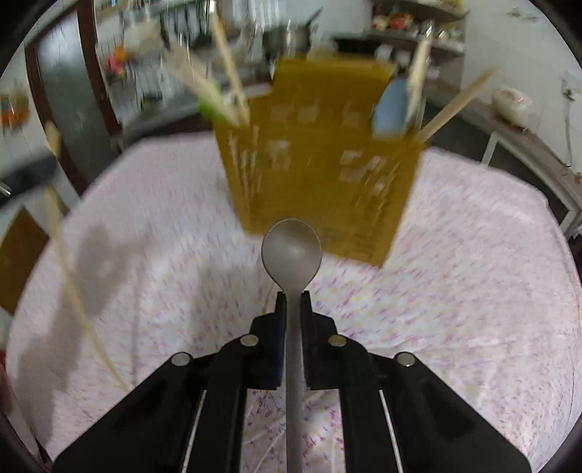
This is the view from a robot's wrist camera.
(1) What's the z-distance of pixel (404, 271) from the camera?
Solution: It's 20.0 centimetres away.
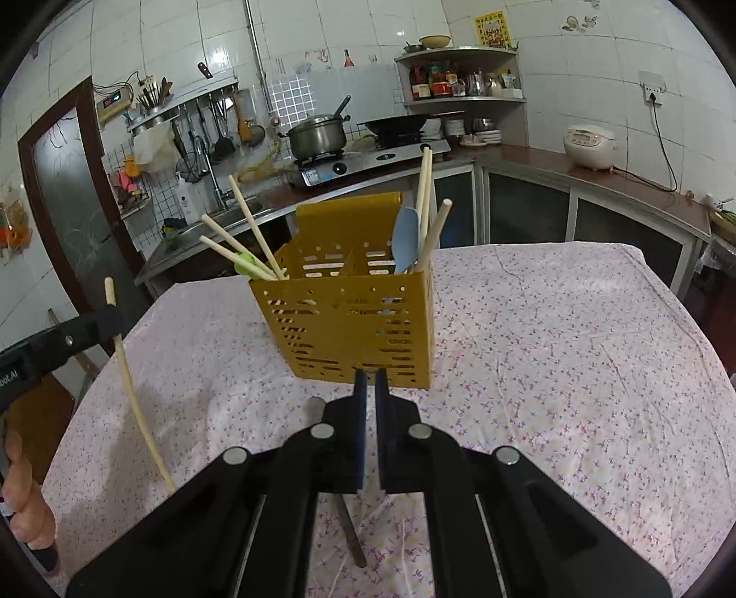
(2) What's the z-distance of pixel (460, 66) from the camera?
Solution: It's 124.7 centimetres away.
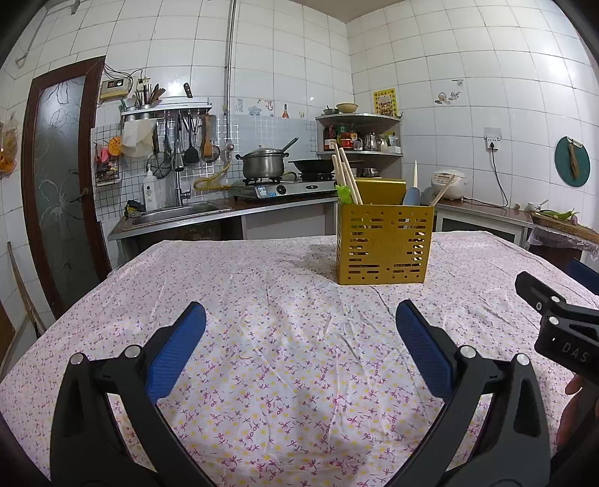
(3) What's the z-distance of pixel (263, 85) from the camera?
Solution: It's 149.2 centimetres away.
